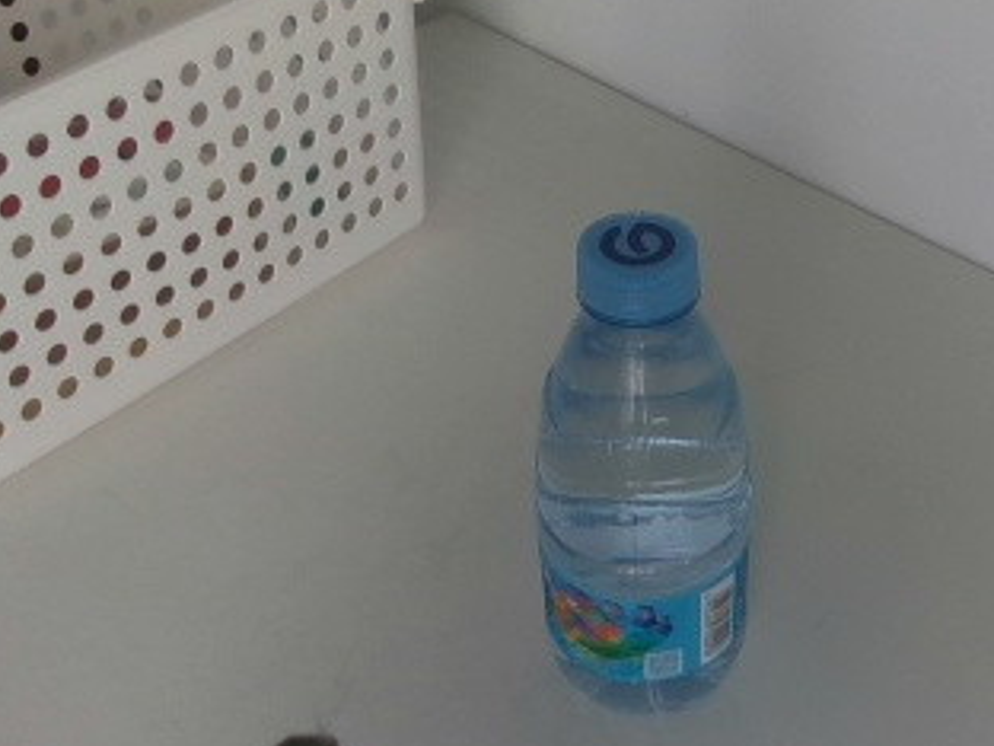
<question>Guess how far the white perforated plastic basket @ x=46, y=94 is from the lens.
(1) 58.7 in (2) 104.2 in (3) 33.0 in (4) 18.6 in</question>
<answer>4</answer>
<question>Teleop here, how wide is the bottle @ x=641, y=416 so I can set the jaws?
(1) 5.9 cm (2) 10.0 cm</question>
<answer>1</answer>
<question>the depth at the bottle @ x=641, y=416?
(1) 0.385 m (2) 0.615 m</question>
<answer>1</answer>
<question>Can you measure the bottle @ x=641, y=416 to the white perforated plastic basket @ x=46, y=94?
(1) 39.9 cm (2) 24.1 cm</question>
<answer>2</answer>
